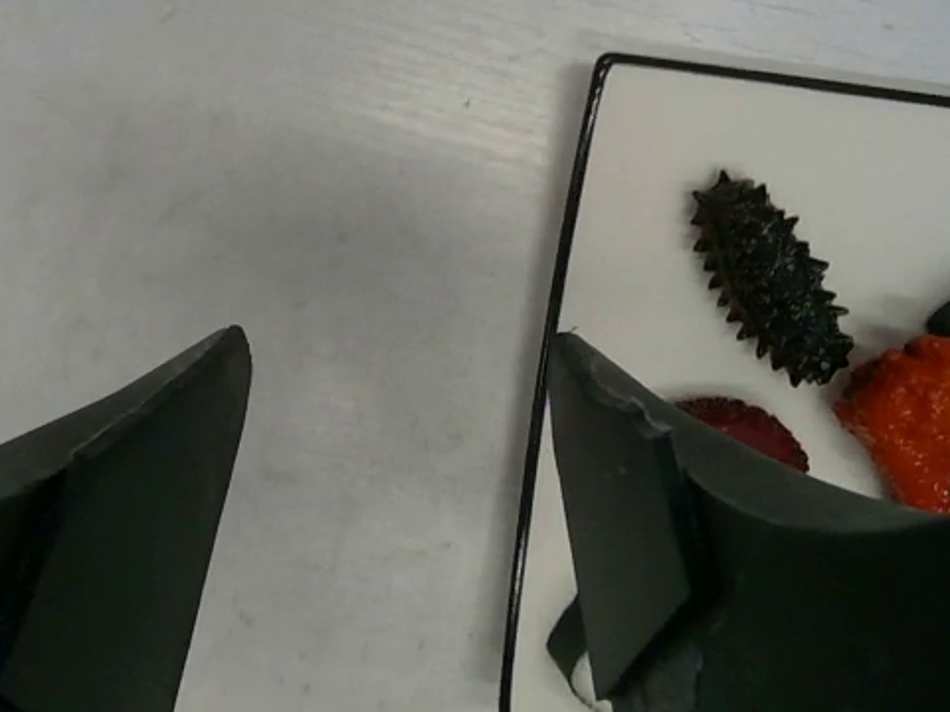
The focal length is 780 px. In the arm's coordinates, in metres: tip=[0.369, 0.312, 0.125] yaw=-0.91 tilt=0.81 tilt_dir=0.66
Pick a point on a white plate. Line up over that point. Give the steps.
White plate: pixel (915, 192)
Spot straight below the gripper: (410, 289)
Gap right in the image ≈ 0.167 m
Gap up in the image ≈ 0.034 m
Image right, in the arm's axes = (cos(yaw), sin(yaw)) = (cos(-0.91), sin(-0.91)) = (0.614, -0.790)
Image up, in the arm's axes = (-sin(yaw), cos(yaw)) = (0.790, 0.614)
Move = gap right · image right + gap up · image up = 0.167 · (0.614, -0.790) + 0.034 · (0.790, 0.614) = (0.129, -0.111) m
New position = tip + move = (0.369, 0.312) + (0.129, -0.111) = (0.498, 0.201) m
Distance to move = √(0.129² + (-0.111)²) = 0.170 m
Lined up to begin with (within 0.02 m)? 0.170 ≥ 0.02, so no
